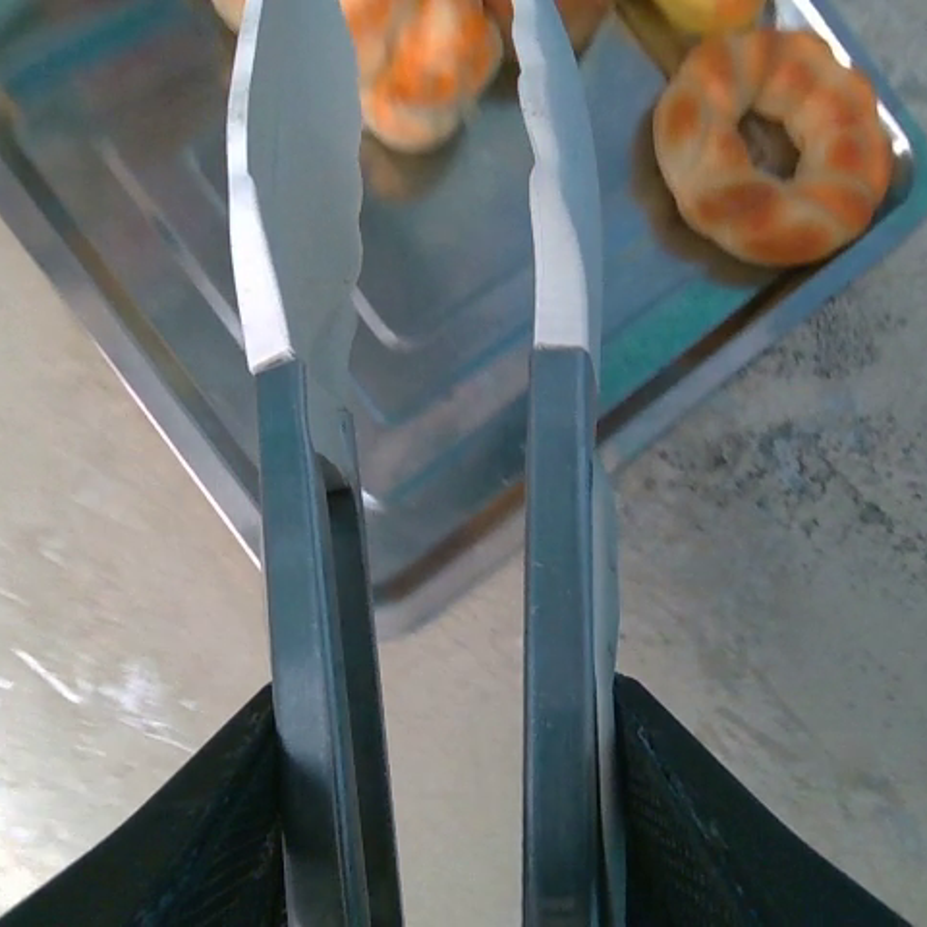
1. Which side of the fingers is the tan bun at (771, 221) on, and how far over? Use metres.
Around 0.129 metres to the right.
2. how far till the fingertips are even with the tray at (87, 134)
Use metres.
Roughly 0.230 metres ahead of the tips.
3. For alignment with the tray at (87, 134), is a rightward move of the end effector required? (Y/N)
N
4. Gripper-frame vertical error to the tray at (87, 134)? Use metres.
It's 0.051 metres up.
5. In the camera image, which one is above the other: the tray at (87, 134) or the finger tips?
In the camera image, the tray at (87, 134) is above the finger tips.
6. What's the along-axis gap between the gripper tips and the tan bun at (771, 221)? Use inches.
The tan bun at (771, 221): 9.7 inches.
